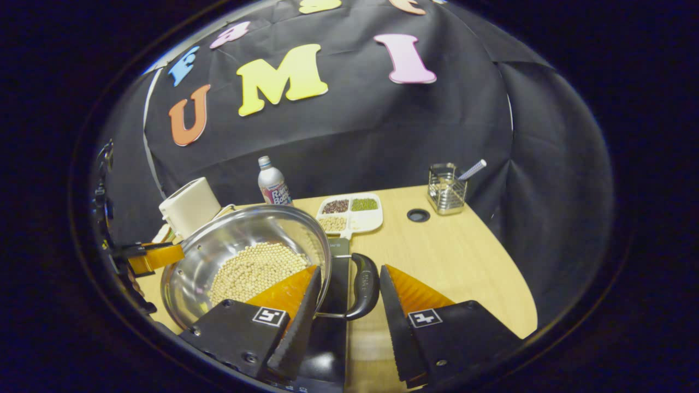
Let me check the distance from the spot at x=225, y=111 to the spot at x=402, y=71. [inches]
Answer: 27.3 inches
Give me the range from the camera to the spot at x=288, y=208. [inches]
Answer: 9.6 inches
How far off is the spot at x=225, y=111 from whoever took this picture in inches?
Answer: 19.0 inches
